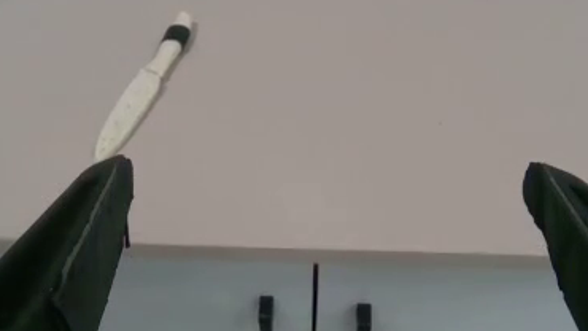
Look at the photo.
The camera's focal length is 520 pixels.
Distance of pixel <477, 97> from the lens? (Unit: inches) around 18.3 inches
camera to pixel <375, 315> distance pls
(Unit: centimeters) around 44.7 centimeters
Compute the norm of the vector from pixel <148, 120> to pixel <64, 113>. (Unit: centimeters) around 7.4 centimeters
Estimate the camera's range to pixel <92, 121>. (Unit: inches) around 17.4 inches
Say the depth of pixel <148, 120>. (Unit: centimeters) around 44.5 centimeters
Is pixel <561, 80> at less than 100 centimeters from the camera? yes
